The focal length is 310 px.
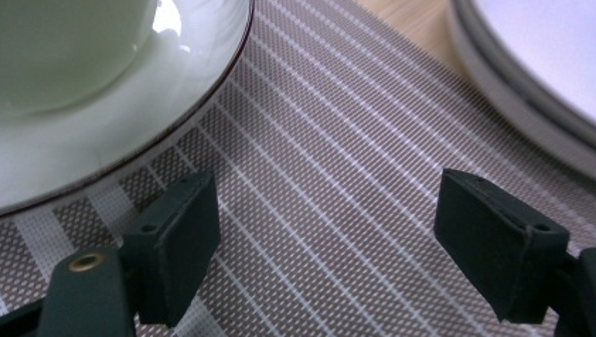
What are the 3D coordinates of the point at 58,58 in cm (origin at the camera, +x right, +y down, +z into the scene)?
(-6.8, -3.1, 8.6)

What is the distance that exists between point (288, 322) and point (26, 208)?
8.1 centimetres

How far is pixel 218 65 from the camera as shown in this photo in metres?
0.124

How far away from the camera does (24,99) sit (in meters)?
0.092

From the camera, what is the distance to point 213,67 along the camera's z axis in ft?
0.418

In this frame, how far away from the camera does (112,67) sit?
0.351 feet

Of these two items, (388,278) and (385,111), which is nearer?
(388,278)

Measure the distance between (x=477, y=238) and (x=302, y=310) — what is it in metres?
0.059

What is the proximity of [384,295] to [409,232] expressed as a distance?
25 mm

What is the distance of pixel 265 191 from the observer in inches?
4.71

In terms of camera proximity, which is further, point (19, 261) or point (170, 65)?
point (170, 65)

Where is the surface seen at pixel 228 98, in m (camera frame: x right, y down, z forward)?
(-0.031, -0.031, 0.138)

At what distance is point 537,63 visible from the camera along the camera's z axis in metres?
0.142

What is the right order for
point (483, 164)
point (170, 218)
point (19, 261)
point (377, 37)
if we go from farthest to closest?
point (377, 37), point (483, 164), point (19, 261), point (170, 218)

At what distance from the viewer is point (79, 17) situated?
0.081 metres

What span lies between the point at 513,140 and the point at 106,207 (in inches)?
6.78

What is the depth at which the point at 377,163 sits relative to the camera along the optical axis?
12.8 cm
